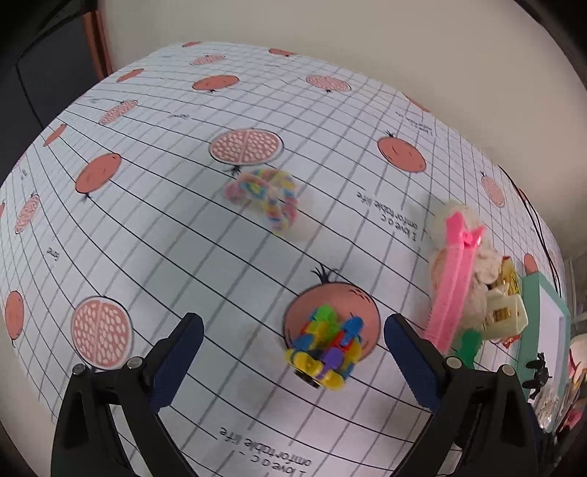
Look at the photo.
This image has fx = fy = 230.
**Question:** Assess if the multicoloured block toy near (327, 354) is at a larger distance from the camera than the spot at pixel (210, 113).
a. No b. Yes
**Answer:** a.

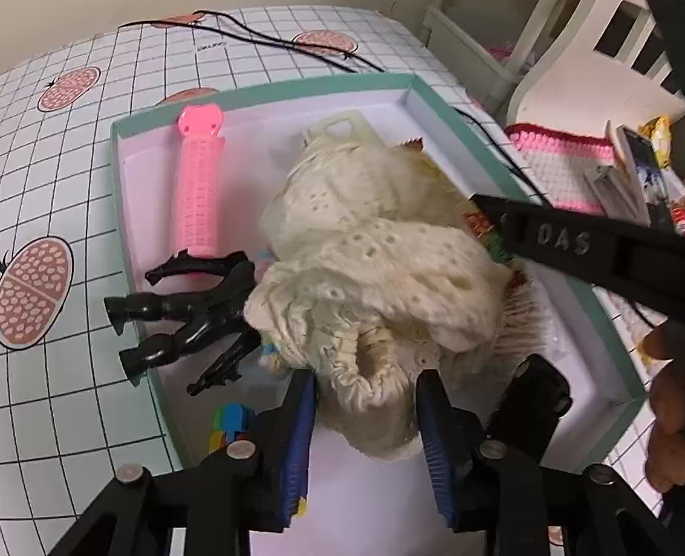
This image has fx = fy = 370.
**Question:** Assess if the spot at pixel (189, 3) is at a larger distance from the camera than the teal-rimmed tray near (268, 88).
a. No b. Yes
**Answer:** b.

